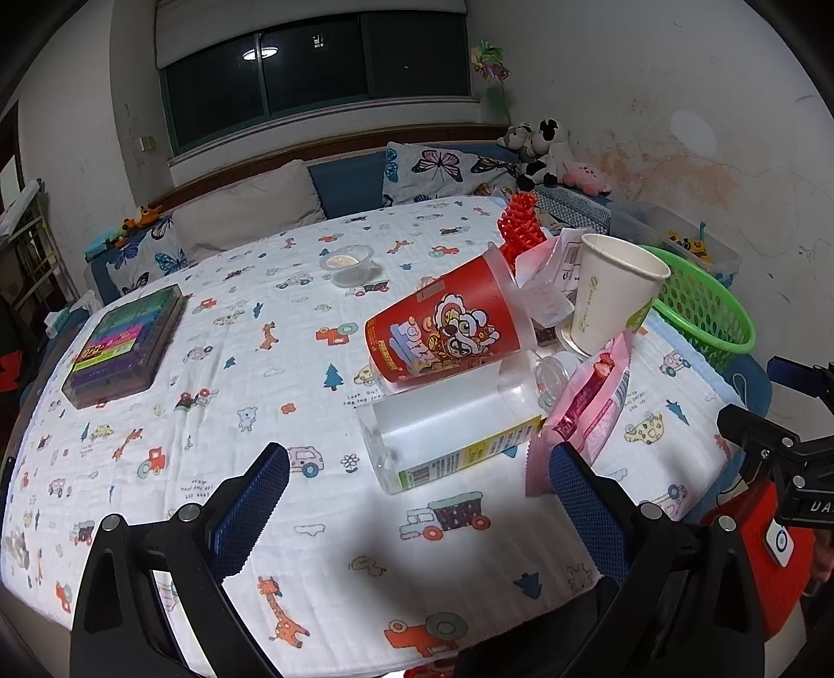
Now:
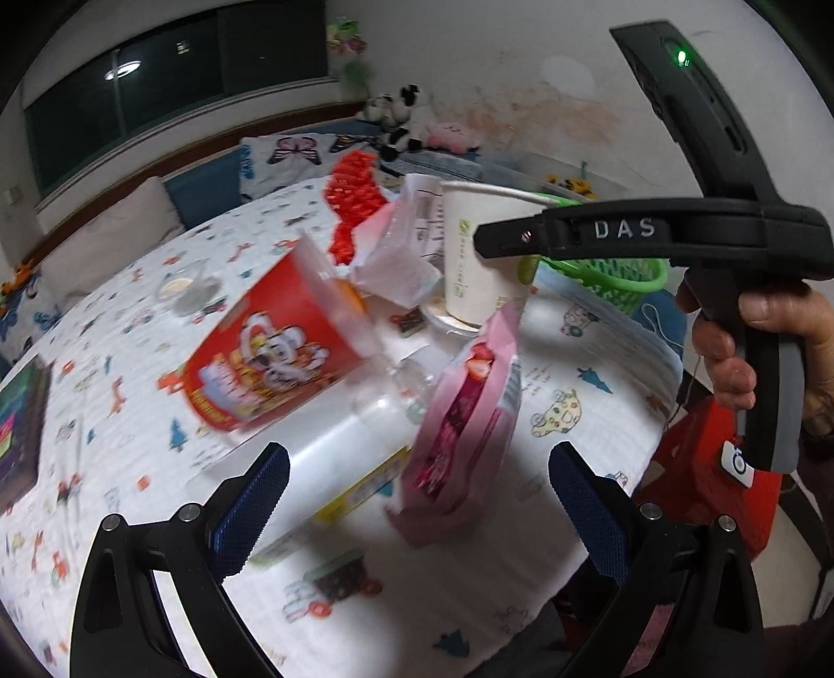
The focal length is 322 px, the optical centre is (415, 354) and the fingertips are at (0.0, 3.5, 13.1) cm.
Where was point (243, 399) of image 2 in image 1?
[424, 355]
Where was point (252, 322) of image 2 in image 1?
[448, 299]
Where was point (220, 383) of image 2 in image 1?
[407, 339]
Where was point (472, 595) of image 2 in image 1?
[555, 546]
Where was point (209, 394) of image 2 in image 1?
[393, 346]
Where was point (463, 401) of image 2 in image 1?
[587, 390]
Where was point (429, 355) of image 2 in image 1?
[565, 357]
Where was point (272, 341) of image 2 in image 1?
[462, 317]
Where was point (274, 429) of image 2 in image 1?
[431, 388]
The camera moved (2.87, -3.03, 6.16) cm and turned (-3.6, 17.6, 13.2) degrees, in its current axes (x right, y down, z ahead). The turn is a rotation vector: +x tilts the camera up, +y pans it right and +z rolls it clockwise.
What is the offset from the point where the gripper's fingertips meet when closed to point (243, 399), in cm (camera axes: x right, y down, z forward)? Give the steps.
In image 1: (424, 355)
Lens distortion: too large to triangulate
Depth by eye ≈ 15.6 cm
Right of the camera ≈ -9.4 cm
Down from the camera ≈ 2.4 cm
From the fingertips = (right, down, depth) − fingertips = (-9.4, 2.4, 15.6) − (0.0, 3.5, 13.1) = (-9.4, -1.1, 2.5) cm
Between the fingers? no
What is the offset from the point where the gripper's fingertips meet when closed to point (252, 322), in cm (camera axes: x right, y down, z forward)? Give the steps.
In image 1: (448, 299)
Lens distortion: too large to triangulate
Depth by eye ≈ 14.6 cm
Right of the camera ≈ -8.2 cm
Down from the camera ≈ -1.6 cm
From the fingertips = (right, down, depth) − fingertips = (-8.2, -1.6, 14.6) − (0.0, 3.5, 13.1) = (-8.2, -5.1, 1.5) cm
Between the fingers? no
